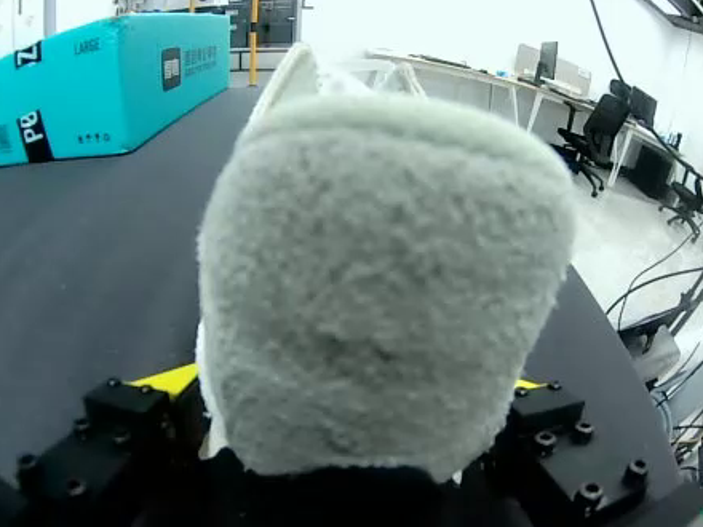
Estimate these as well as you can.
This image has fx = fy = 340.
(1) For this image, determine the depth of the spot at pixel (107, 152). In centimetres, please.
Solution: The estimated depth of the spot at pixel (107, 152) from the camera is 28.7 centimetres.
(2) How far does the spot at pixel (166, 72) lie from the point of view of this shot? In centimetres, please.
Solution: The depth at the spot at pixel (166, 72) is 33.2 centimetres.
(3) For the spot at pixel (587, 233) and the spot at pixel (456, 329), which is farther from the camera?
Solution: In this photo, of the spot at pixel (587, 233) and the spot at pixel (456, 329), the more distant one is the spot at pixel (587, 233).
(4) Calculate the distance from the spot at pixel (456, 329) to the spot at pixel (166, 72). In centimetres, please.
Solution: The straight-line distance between the spot at pixel (456, 329) and the spot at pixel (166, 72) is 45.4 centimetres.
